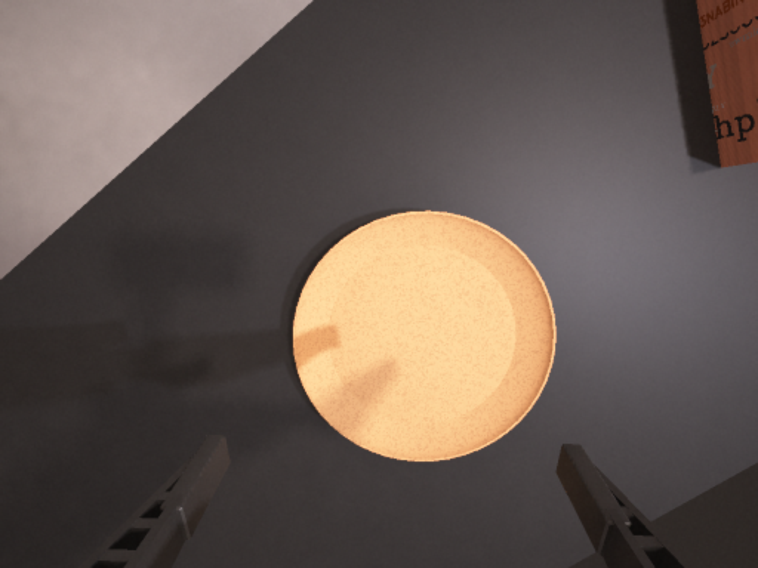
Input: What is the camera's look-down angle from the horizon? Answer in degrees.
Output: 80°
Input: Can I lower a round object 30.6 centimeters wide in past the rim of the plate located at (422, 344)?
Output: No
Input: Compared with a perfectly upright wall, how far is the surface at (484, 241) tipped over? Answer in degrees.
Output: 60°
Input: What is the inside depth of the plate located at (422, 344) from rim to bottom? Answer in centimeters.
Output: 1.0 centimeters
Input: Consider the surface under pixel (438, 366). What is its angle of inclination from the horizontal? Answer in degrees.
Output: 0°
